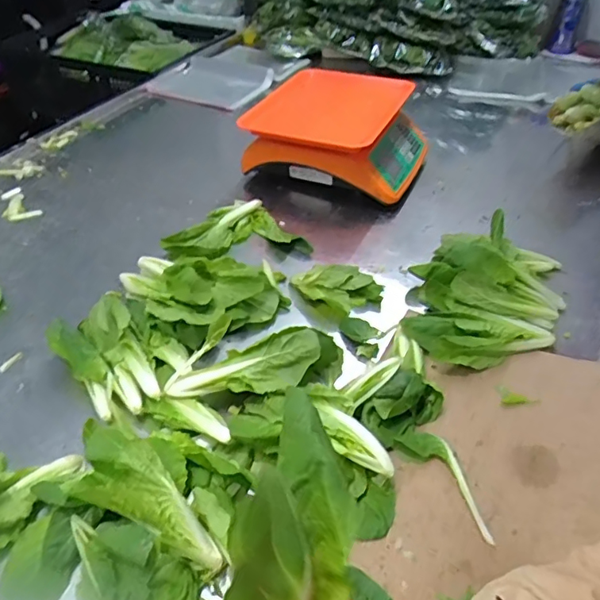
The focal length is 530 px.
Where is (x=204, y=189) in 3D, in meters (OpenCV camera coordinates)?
(-0.167, -0.193, 0.923)

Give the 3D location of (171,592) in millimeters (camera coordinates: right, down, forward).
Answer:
(-101, 231, 418)

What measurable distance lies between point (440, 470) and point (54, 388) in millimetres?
441

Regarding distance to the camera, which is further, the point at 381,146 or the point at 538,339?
the point at 381,146

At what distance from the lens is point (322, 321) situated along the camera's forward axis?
0.70m

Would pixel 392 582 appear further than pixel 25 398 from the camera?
No

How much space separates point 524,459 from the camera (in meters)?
0.53

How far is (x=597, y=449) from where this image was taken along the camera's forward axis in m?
0.54

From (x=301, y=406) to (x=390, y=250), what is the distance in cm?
57.2

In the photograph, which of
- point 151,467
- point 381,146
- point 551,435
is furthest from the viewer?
point 381,146

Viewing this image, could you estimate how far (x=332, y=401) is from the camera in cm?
53.9

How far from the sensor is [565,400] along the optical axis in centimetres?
58.1

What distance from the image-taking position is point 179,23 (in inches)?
57.49

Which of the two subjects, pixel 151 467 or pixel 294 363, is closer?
pixel 151 467

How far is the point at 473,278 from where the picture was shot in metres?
0.66

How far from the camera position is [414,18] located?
1165 millimetres

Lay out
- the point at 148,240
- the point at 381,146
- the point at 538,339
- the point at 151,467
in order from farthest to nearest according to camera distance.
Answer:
the point at 381,146
the point at 148,240
the point at 538,339
the point at 151,467

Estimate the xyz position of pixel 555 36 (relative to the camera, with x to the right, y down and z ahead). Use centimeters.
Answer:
(66.7, -68.6, 137.9)

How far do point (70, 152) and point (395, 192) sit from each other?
619 mm

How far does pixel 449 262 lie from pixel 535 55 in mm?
963

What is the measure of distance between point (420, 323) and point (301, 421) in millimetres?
411

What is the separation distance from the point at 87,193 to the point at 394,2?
0.78 metres

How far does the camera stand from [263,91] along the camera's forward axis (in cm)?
121.5
